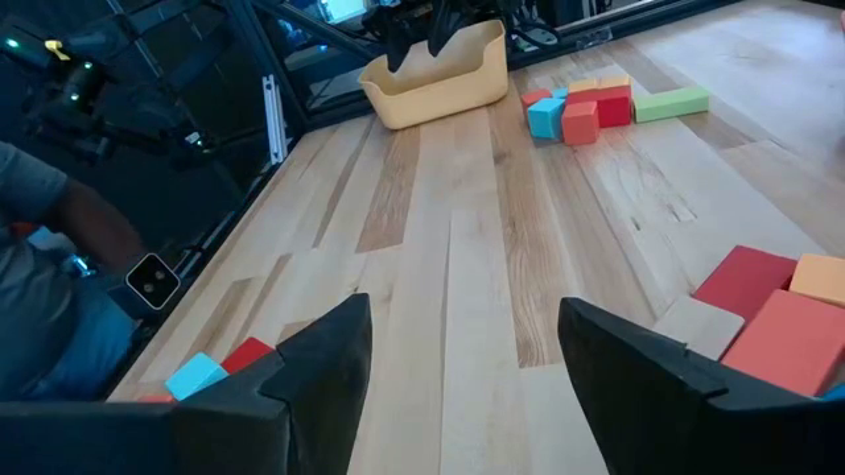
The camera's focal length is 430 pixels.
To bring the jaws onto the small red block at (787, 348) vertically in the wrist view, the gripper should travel 0.046 m down.
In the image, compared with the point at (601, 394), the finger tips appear higher.
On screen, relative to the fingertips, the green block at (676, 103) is higher.
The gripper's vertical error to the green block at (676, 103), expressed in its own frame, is 0.036 m up.
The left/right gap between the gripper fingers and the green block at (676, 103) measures 0.223 m to the right.
